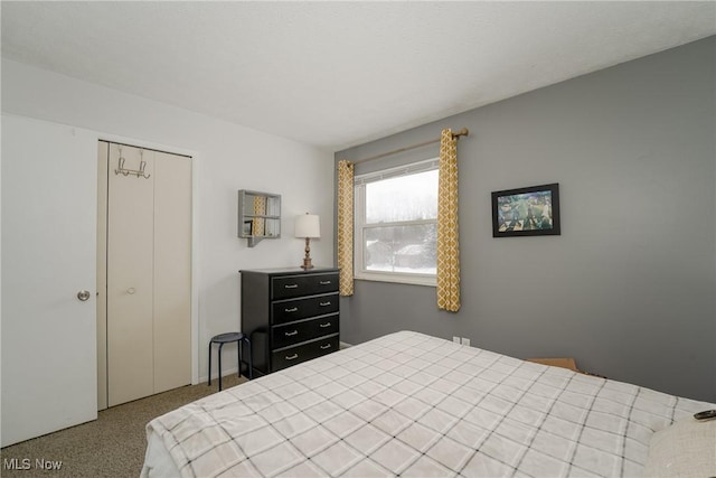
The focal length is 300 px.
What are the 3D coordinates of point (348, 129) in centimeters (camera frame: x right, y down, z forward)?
(-11, -124, 339)

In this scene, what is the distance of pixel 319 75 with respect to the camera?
230 cm

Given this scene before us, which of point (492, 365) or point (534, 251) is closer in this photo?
point (492, 365)

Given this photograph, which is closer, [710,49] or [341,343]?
[710,49]

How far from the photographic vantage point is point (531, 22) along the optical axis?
177cm

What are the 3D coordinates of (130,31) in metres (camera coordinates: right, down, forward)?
(-1.38, -1.26, 1.82)

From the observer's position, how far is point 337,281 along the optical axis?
11.1ft

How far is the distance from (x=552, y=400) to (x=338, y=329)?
234cm

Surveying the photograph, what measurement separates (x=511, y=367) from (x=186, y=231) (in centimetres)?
285

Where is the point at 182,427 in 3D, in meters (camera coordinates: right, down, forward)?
(-0.60, 0.65, 1.03)

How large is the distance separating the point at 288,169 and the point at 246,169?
54cm

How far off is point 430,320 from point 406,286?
1.49 ft

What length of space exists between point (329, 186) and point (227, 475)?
11.9 ft

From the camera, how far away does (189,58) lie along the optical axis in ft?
6.82

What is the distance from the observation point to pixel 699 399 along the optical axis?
6.27 ft

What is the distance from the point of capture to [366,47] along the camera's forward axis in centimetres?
197

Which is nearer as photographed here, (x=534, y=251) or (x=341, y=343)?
(x=534, y=251)

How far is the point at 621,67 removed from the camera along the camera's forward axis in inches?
84.9

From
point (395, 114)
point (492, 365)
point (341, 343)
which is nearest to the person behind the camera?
point (492, 365)

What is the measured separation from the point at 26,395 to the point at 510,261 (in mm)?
3736

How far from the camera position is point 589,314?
2.27 m

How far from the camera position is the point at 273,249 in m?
3.53

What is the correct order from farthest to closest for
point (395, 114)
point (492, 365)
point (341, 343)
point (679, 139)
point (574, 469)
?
point (341, 343) → point (395, 114) → point (679, 139) → point (492, 365) → point (574, 469)
